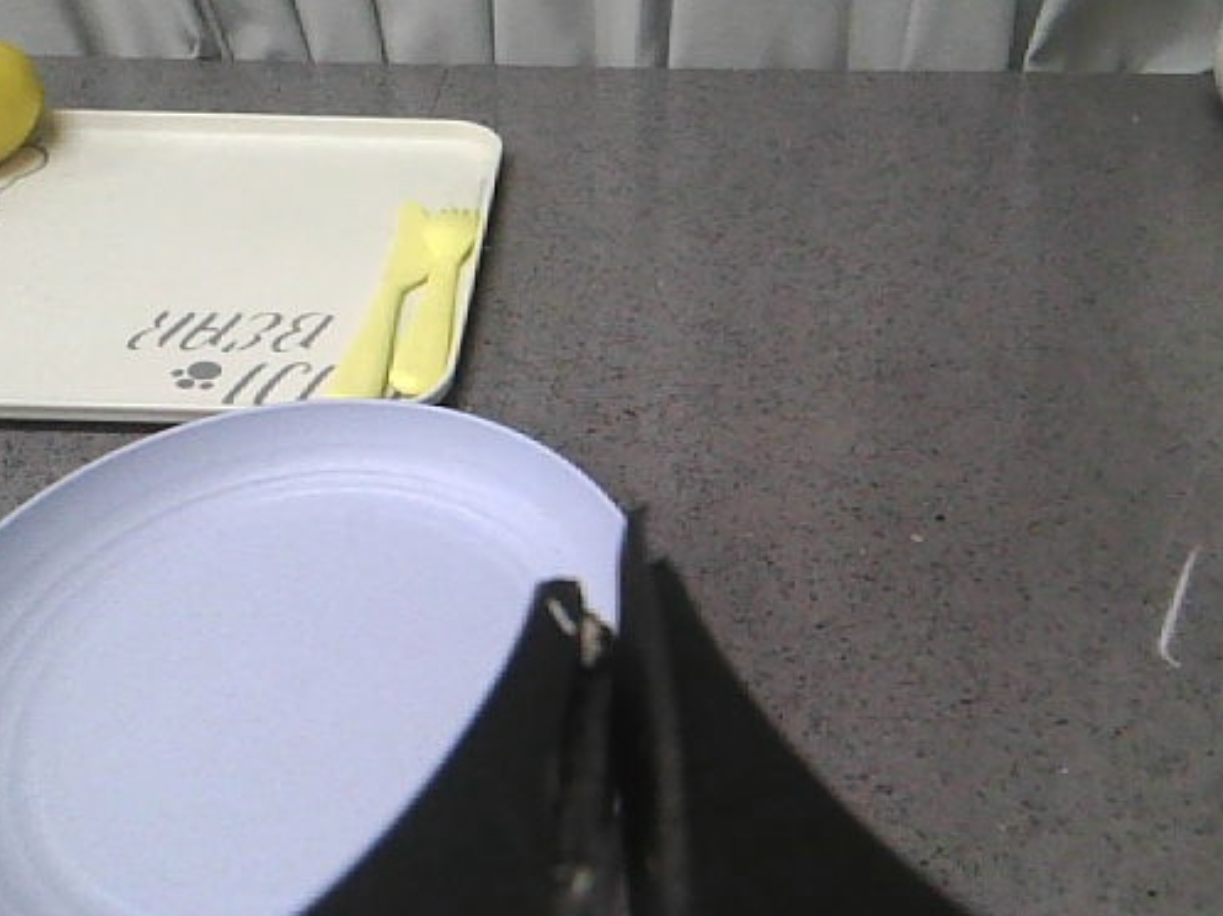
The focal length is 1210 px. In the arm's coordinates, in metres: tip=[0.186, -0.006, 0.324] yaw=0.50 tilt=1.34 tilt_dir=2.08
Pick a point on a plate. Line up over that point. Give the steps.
Plate: pixel (148, 720)
Spot straight below the gripper: below the picture
Gap right in the picture ≈ -0.145 m
Gap up in the picture ≈ 0.164 m
Picture right, in the arm's axes = (cos(yaw), sin(yaw)) = (cos(0.50), sin(0.50)) = (0.878, 0.479)
Picture up, in the arm's axes = (-sin(yaw), cos(yaw)) = (-0.479, 0.878)
Move = gap right × picture right + gap up × picture up = -0.145 × (0.878, 0.479) + 0.164 × (-0.479, 0.878) = (-0.206, 0.075) m
New position = tip + move = (0.186, -0.006) + (-0.206, 0.075) = (-0.020, 0.069) m
Distance to move = √((-0.206)² + 0.075²) = 0.219 m
Already lined up (within 0.02 m)? 0.219 ≥ 0.02, so no
